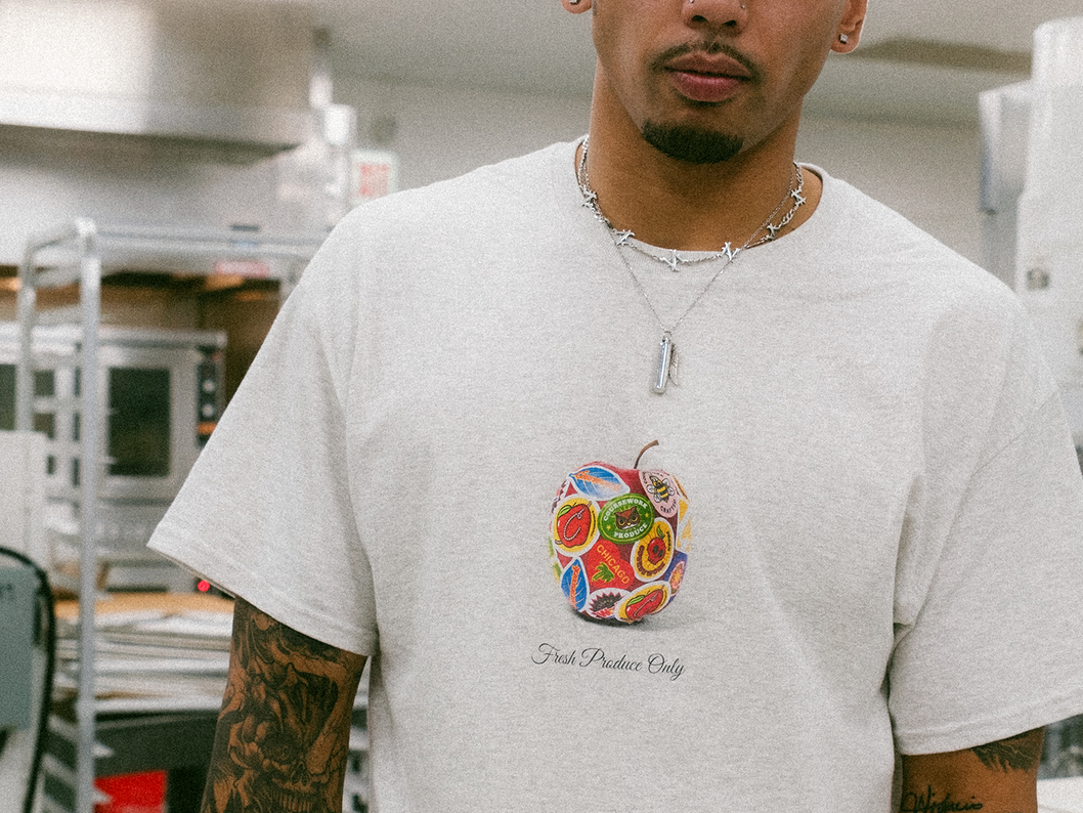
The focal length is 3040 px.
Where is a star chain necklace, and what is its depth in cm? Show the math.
Position in the image: (684, 259)
Endpoints: (631, 277), (803, 207)
Span in the image = √((803 - 631)² + (277 - 207)²) = 186 px
Physical span ≈ 11.6 cm
Distance = focal length · physical span / span in the image = 3040 · 11.6 / 186 = 189.6 cm
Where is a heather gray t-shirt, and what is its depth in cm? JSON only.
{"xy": [666, 747], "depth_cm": 179.5}
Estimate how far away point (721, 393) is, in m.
1.845
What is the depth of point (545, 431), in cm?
184.3
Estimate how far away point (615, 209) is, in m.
1.916
